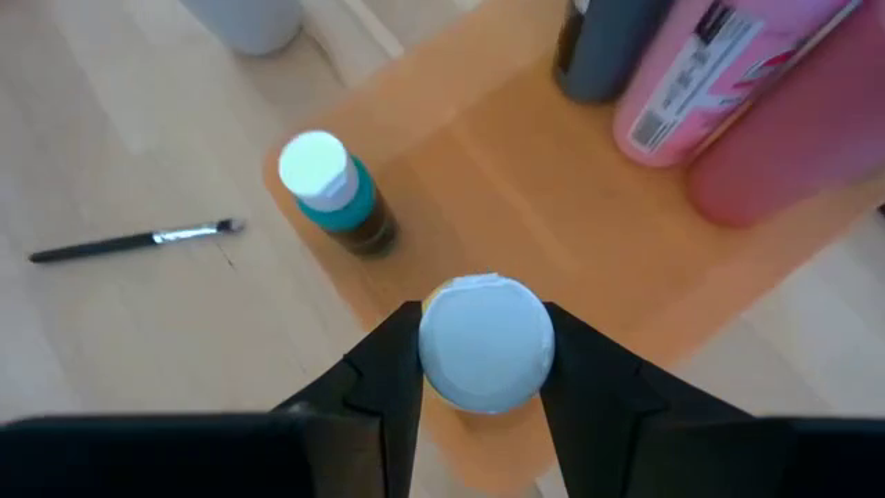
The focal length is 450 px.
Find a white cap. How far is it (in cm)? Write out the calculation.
Position in the image: (487, 325)
Endpoints: (486, 274), (486, 412)
Size in the image = 412 - 274 = 138 px
Physical size: about 2.7 cm
Depth = focal length * physical size / size in the image = 450 * 2.7 / 138 = 8.8 cm
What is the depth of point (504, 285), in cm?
8.9
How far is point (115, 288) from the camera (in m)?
0.274
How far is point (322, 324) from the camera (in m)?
0.258
